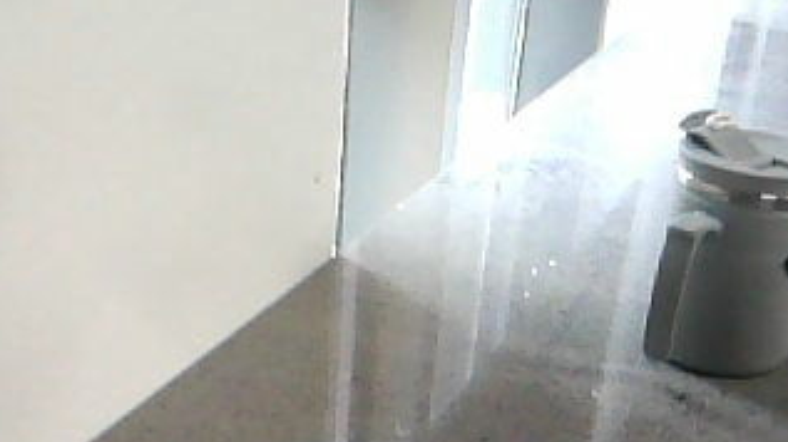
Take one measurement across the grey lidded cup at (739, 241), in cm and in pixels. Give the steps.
Actual size ≈ 14.7 cm
Endpoints: (717, 376), (759, 126)
Size in the image = sqrt((759 - 717)^2 + (376 - 126)^2) = 254 px
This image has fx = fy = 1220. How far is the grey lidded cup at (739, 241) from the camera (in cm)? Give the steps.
Depth = focal length * actual size / size in the image = 1220 * 14.7 / 254 = 70.6 cm
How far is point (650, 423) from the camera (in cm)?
65.5
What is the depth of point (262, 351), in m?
0.69
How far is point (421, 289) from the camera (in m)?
0.78
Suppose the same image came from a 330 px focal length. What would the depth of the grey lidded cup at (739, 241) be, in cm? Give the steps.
Depth = focal length * actual size / size in the image = 330 * 14.7 / 254 = 19.1 cm
